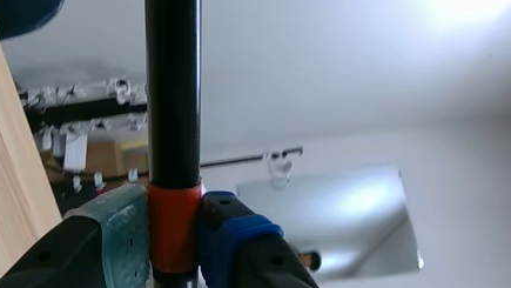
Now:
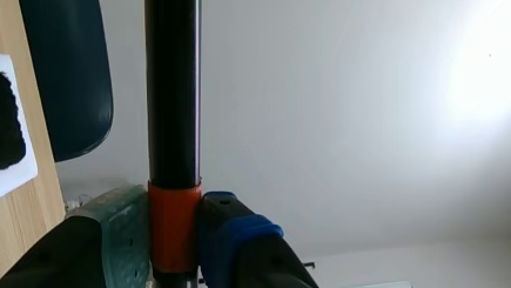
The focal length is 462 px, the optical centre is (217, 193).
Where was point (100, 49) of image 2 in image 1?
out of view
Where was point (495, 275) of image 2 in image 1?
[482, 159]
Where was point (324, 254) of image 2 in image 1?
[313, 138]
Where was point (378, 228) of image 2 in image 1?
[369, 112]
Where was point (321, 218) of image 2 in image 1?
[311, 101]
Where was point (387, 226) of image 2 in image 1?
[378, 109]
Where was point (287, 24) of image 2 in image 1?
out of view
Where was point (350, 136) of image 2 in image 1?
[346, 11]
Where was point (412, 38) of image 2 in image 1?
out of view
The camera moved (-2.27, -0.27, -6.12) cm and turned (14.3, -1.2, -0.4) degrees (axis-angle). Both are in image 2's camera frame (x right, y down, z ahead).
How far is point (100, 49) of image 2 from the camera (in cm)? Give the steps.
Match in image 1: out of view, so can't triangulate
Estimated depth ≈ 71.5 cm
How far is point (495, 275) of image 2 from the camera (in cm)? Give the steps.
Match in image 1: (482, 159)
Lens distortion: small
Corrected for the turn = (482, 159) rotated by (-14.3, 1.2, 0.4) degrees = (499, 277)
Parallax in x = 499 − 495 = 4 px, too small to triangulate
Estimated depth ≈ 262.6 cm
